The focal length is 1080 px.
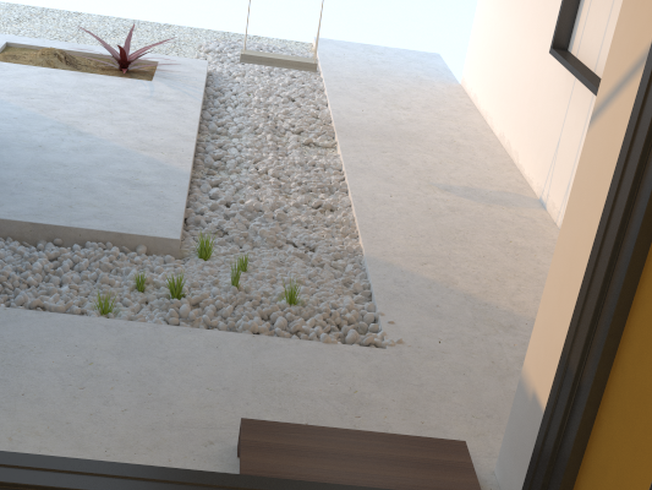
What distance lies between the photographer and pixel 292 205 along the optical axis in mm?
5451

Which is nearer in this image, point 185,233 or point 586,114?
point 185,233

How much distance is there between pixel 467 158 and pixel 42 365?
367cm

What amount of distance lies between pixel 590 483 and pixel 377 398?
3.96ft

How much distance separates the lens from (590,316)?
2626 millimetres

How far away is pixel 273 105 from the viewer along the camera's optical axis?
716cm

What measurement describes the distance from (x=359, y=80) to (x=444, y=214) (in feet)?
8.99

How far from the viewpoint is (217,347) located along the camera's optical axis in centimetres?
388

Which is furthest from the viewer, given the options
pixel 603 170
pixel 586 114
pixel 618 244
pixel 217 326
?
pixel 586 114

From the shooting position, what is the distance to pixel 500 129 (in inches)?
280

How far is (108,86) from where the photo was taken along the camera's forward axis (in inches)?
264

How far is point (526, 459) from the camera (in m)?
3.08

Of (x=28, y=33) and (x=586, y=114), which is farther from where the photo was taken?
(x=28, y=33)

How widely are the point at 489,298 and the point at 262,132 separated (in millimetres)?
2347

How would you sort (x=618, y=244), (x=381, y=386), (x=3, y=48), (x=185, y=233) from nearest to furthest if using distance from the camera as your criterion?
(x=618, y=244)
(x=381, y=386)
(x=185, y=233)
(x=3, y=48)

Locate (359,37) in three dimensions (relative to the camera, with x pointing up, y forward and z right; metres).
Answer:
(2.45, 13.33, 0.38)

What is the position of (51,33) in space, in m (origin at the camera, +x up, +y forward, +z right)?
(1.57, 8.29, -2.06)

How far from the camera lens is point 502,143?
7.03 meters

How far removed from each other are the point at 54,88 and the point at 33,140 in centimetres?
102

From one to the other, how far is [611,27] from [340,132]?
6.35 feet

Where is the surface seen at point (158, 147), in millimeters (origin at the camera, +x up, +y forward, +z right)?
(506, 5739, -881)

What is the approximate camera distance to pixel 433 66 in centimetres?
894

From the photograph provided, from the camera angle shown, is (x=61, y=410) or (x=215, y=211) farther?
(x=215, y=211)
